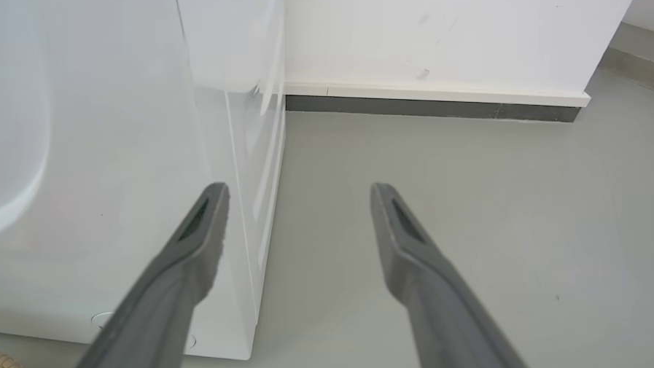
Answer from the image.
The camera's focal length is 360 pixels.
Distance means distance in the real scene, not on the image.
the spot at x=95, y=306 to the spot at x=605, y=355 straight line = 63.6 centimeters.
the spot at x=95, y=306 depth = 34.4 centimeters.
real distance the spot at x=512, y=270 to the spot at x=315, y=159 = 40.5 centimeters.
the spot at x=340, y=113 → the spot at x=67, y=71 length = 74.6 centimeters.
lens-to-spot at x=315, y=159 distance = 76.0 centimeters.
